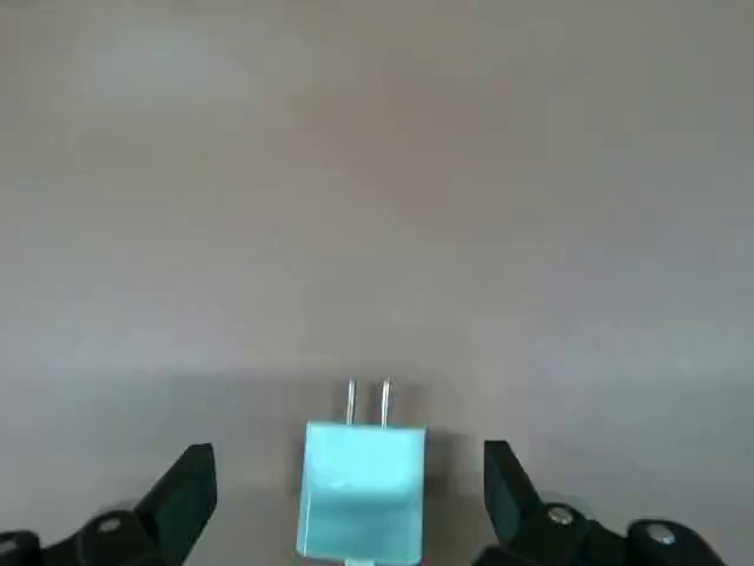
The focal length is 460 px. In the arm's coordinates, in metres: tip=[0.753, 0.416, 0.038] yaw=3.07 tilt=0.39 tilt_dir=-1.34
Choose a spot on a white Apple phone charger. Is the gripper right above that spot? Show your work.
White Apple phone charger: pixel (363, 486)
Spot straight below the gripper: (354, 444)
Error right in the picture ~ 0.003 m
Error up in the picture ~ -0.014 m
Picture right, in the arm's axes = (cos(yaw), sin(yaw)) = (cos(3.07), sin(3.07)) = (-0.997, 0.072)
Picture up, in the arm's axes = (-sin(yaw), cos(yaw)) = (-0.072, -0.997)
Move = error right * picture right + error up * picture up = 0.003 * (-0.997, 0.072) + (-0.014) * (-0.072, -0.997) = (-0.002, 0.014) m
Goal = tip + move = (0.753, 0.416) + (-0.002, 0.014) = (0.751, 0.430) m
Length of the move = sqrt((-0.002)**2 + 0.014**2) = 0.014 m
Lined up (within 0.02 m)? 0.014 < 0.02, so yes
